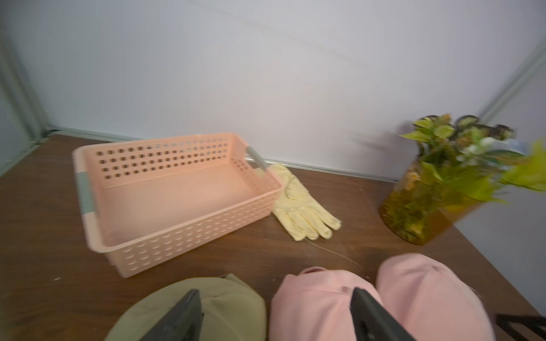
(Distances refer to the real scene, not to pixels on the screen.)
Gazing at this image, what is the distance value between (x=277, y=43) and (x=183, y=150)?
0.303 metres

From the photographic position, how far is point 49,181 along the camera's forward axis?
34.3 centimetres

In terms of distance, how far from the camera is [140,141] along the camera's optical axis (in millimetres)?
366

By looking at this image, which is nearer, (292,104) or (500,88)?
(292,104)

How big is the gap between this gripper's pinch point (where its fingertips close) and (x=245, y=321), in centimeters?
12.7

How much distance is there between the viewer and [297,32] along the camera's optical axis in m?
0.409

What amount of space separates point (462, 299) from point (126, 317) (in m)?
0.393

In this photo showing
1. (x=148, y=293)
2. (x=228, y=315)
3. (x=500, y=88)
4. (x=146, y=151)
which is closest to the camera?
(x=228, y=315)

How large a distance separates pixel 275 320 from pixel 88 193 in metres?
0.291

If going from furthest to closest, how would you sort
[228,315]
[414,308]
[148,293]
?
[148,293] → [414,308] → [228,315]

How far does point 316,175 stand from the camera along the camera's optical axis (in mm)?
598

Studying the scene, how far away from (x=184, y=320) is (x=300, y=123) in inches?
20.76

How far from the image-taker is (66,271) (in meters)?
0.255

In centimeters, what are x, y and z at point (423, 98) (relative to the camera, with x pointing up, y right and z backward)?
(23.1, 42.3, -54.1)

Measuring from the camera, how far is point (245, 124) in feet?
1.709

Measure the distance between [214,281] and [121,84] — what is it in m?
0.450

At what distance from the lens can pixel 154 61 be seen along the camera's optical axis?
1.316 ft

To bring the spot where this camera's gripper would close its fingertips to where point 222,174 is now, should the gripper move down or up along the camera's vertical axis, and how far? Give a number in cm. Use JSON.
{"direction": "up", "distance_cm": 7.5}

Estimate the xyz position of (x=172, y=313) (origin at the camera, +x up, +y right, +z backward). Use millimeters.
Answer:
(-45, -39, -73)

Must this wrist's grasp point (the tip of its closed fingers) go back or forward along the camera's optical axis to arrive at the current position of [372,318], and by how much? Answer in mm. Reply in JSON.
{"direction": "back", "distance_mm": 21}

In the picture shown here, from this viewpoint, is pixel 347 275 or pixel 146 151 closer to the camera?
pixel 347 275

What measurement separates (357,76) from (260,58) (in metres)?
0.245

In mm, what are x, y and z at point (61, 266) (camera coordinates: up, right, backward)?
(-101, -286, -257)

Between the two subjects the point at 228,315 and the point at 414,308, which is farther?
the point at 414,308

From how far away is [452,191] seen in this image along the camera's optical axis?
413 mm

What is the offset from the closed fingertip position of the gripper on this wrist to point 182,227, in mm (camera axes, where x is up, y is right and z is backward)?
(-4, -126, -172)

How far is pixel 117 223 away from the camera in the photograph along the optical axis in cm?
31.7
